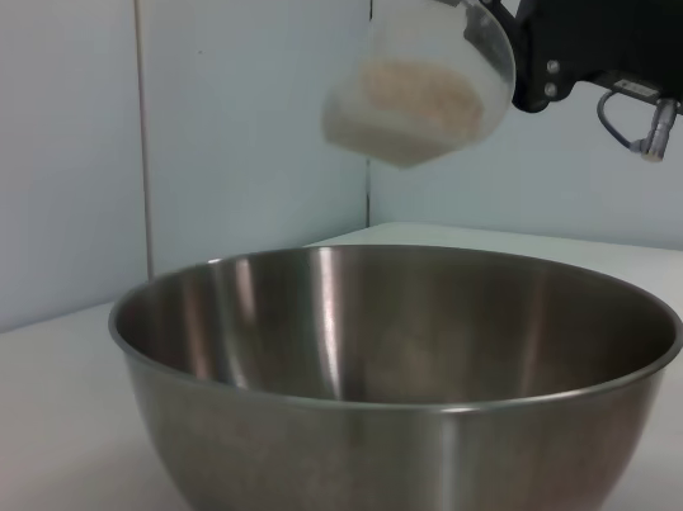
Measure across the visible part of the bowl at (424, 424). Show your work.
Physical span ~ 16.3 cm
Edge pixels: (139, 401), (651, 401)
Apparent span = 651 - 139 = 512 px
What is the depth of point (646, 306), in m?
0.302
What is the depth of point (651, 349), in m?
0.284
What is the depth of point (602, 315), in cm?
32.8
